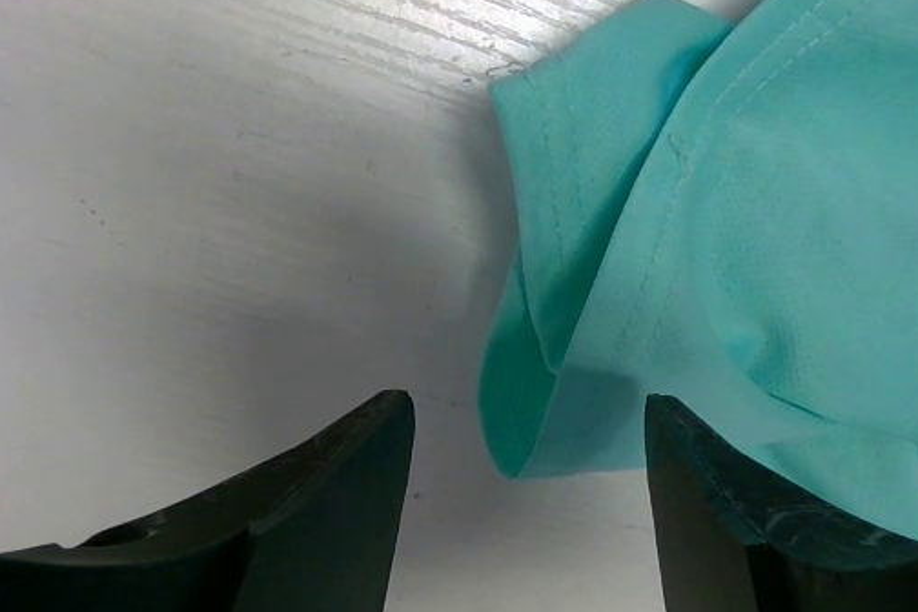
Q: Along the approach axis only, how far from the fingertips to the teal cloth near (842, 219) in centimetres?
A: 4.9
Q: Looking at the image, how far left or right of the fingertips is the teal cloth near (842, 219) in centimetres? Use signs: + is left.
A: -7.6
